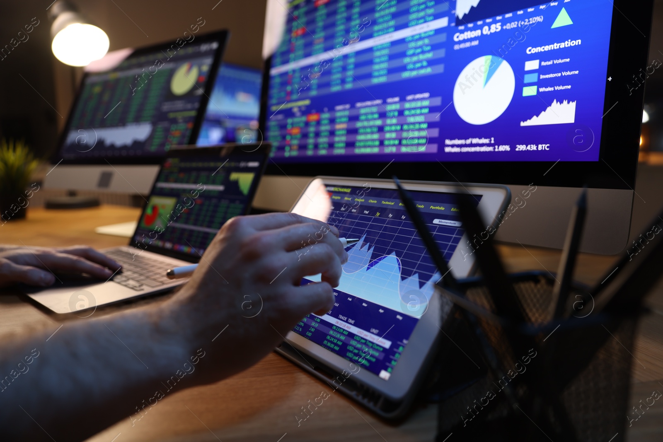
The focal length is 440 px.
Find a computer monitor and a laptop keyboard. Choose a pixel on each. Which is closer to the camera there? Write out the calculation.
Computer monitor: at (136, 114), depth ≈ 89.3 cm
Laptop keyboard: at (139, 270), depth ≈ 55.3 cm
Comparison: 55.3 < 89.3
Closer: laptop keyboard
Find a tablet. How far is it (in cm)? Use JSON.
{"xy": [384, 286], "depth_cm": 35.1}
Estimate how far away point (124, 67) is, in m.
0.950
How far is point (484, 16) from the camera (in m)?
0.429
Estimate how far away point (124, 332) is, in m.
0.290
